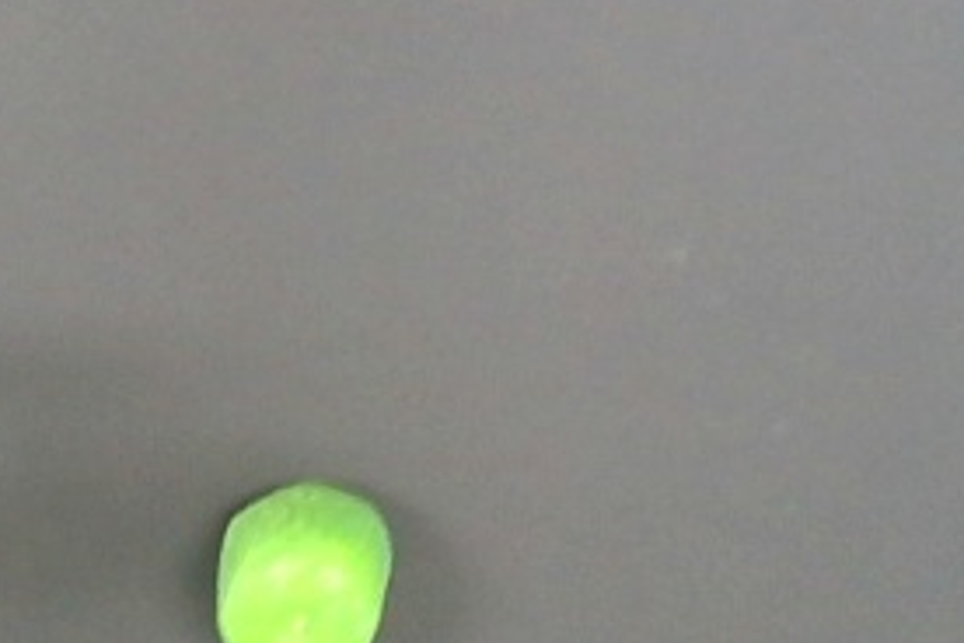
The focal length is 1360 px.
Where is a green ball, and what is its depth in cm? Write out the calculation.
Location: (309, 546)
Edge pixels: (218, 585), (385, 585)
Size in pixels = 385 - 218 = 167 px
Real size ≈ 6.6 cm
Depth = focal length × real size / size in pixels = 1360 × 6.6 / 167 = 53.7 cm
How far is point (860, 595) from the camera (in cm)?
58.6
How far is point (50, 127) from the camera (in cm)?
54.9
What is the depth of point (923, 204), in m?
0.550
